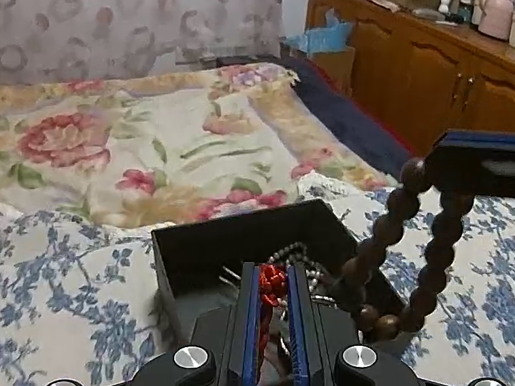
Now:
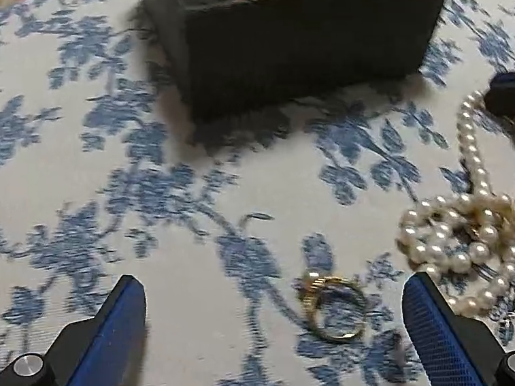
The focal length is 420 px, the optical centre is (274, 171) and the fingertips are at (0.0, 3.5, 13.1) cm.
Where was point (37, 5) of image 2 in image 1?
[63, 271]
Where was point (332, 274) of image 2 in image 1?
out of view
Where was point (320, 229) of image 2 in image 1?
out of view
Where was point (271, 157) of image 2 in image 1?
out of view
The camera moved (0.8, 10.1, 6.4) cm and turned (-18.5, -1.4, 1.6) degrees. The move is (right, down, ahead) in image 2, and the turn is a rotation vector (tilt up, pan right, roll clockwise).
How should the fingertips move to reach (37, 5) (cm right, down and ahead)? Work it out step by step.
Match in image 1: (63, 271)
Lens distortion: too large to triangulate
Estimated depth ≈ 24.1 cm
Right of the camera ≈ -16.5 cm
Down from the camera ≈ -11.6 cm
Offset = (right, down, depth) − fingertips = (-16.5, -11.6, 24.1) − (0.0, 3.5, 13.1) = (-16.5, -15.1, 11.0) cm
Between the fingers? no
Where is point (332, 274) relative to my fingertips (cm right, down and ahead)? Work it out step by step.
Match in image 1: out of view, so can't triangulate
Estimated depth ≈ 14.0 cm
Right of the camera = (x − centre x) × depth ÷ focal length = (332 − 274) × 14.0 ÷ 420 = 1.9 cm
Down from the camera = (y − centre y) × depth ÷ focal length = (274 − 171) × 14.0 ÷ 420 = 3.4 cm
Offset = (right, down, depth) − fingertips = (1.9, 3.4, 14.0) − (0.0, 3.5, 13.1) = (1.9, -0.1, 0.9) cm
Between the fingers? maybe
